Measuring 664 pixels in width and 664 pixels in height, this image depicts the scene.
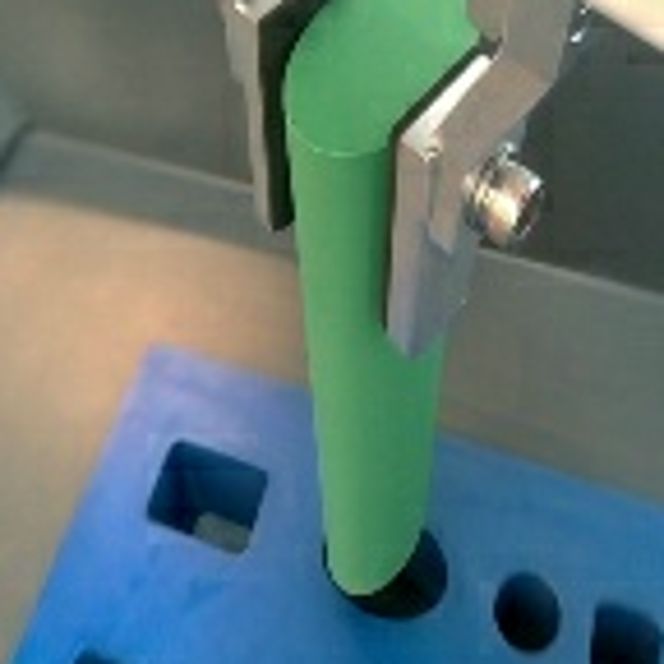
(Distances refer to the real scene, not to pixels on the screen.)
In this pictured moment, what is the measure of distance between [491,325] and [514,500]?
0.11 metres

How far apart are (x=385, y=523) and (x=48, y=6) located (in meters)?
0.32

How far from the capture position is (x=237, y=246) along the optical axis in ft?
1.31

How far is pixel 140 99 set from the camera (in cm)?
41.6

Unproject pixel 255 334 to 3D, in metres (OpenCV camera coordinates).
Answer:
(-0.039, 0.001, 0.372)

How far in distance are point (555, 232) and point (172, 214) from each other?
210 mm

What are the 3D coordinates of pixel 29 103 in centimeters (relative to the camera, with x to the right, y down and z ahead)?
(-18.7, -10.6, 44.9)

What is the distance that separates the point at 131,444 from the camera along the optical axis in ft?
0.95

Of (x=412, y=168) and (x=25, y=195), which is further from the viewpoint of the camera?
(x=25, y=195)

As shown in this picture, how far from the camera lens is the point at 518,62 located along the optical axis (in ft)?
0.34

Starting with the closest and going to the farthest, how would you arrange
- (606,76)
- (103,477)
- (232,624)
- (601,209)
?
(232,624) → (103,477) → (606,76) → (601,209)

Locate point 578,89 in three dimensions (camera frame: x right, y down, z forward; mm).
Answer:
(110, -80, 327)

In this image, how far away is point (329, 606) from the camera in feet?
0.82

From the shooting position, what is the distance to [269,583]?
25.7 centimetres

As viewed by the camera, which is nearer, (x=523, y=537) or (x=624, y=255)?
(x=523, y=537)

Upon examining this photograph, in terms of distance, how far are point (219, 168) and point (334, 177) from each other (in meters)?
0.32

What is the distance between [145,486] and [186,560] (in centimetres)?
3.1

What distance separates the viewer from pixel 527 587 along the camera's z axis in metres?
0.26

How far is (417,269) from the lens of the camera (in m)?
0.12

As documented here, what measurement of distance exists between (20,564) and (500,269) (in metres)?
0.26

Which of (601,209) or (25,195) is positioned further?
(25,195)

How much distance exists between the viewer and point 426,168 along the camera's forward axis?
11.1 cm

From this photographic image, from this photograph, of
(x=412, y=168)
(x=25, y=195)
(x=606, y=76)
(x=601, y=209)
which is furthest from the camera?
(x=25, y=195)
